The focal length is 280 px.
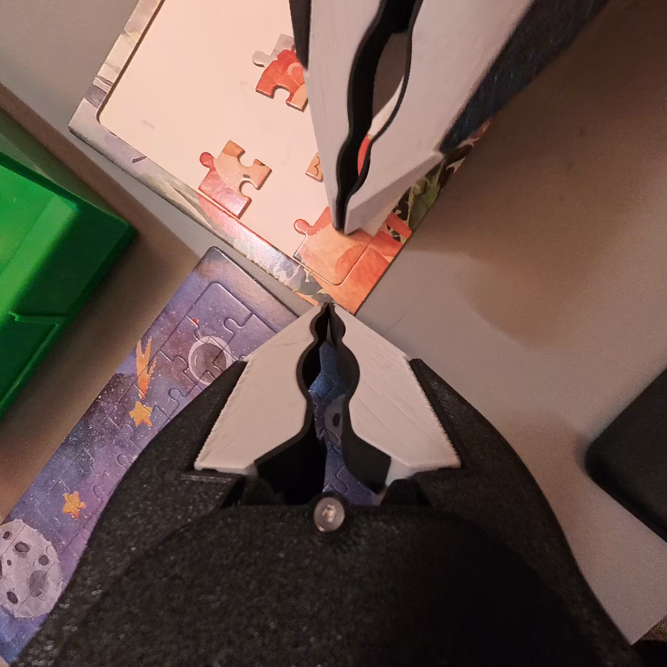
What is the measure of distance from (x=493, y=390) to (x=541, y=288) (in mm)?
58

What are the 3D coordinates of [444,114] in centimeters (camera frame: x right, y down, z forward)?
(3.4, -6.7, 8.6)

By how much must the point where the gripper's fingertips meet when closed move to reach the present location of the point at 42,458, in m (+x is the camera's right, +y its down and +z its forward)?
(-0.192, 0.096, 0.031)

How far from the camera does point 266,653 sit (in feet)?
0.122

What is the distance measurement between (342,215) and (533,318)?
0.111 meters

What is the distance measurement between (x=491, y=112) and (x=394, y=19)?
0.043m

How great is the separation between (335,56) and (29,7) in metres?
0.247

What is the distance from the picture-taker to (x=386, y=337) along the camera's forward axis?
6.07 inches

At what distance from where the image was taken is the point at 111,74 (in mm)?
173

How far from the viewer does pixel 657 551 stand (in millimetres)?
137

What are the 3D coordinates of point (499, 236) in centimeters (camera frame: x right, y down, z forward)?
(8.6, -5.0, 14.5)

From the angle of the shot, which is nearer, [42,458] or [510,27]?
[510,27]

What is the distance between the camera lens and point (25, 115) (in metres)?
0.183

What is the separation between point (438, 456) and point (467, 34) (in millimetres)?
107

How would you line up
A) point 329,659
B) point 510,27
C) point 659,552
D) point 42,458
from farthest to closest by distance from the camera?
point 42,458 > point 659,552 > point 510,27 > point 329,659

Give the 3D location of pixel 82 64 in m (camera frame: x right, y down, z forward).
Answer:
(-0.158, -0.170, 0.176)

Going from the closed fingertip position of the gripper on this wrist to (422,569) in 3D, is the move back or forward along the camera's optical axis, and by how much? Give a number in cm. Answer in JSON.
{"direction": "back", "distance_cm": 10.8}

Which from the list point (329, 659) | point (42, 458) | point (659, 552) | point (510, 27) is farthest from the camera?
point (42, 458)

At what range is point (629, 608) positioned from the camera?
5.48 inches

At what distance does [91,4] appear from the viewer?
0.175 m

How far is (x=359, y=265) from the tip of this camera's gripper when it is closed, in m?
0.027

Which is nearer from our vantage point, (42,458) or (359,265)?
(359,265)

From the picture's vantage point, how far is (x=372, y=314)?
155mm

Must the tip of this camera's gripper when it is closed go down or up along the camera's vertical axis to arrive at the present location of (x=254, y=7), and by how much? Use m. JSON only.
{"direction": "up", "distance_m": 0.172}

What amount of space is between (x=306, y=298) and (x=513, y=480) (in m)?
0.124

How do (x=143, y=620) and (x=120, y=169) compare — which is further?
(x=120, y=169)

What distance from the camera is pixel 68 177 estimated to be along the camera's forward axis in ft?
0.508
